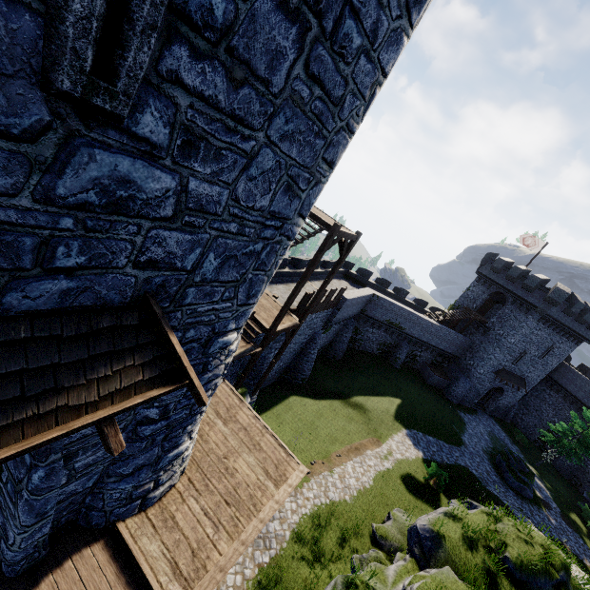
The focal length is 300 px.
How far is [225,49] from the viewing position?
2.62 meters

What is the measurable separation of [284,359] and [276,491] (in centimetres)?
1553

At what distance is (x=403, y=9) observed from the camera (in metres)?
3.95

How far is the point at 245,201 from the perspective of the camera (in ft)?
13.1

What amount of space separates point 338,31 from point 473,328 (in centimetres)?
4293

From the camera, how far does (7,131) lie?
6.36 feet

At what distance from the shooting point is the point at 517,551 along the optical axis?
12.5 metres

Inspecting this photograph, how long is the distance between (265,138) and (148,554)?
800 centimetres

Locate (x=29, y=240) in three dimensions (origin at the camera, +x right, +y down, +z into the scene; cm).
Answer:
(-211, -43, 241)

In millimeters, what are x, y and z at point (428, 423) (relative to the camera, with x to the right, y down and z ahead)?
(12674, 12248, 28912)

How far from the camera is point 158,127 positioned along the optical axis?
2612 millimetres

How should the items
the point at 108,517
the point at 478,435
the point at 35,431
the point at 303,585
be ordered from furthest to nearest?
the point at 478,435, the point at 303,585, the point at 108,517, the point at 35,431

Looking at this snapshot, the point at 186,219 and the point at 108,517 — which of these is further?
the point at 108,517

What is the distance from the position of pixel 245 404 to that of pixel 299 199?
8317 millimetres

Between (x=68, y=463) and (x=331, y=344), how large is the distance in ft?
99.5

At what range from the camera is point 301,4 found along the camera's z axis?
113 inches

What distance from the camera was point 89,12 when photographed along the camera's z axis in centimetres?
180

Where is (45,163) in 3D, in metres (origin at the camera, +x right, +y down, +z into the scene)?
(-1.80, -0.95, 2.18)

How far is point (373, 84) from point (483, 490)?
29.2 metres

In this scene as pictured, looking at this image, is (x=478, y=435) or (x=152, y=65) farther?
(x=478, y=435)

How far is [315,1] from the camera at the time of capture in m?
2.97

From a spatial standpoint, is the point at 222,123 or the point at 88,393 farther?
the point at 88,393

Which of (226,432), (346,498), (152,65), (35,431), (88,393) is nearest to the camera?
(152,65)
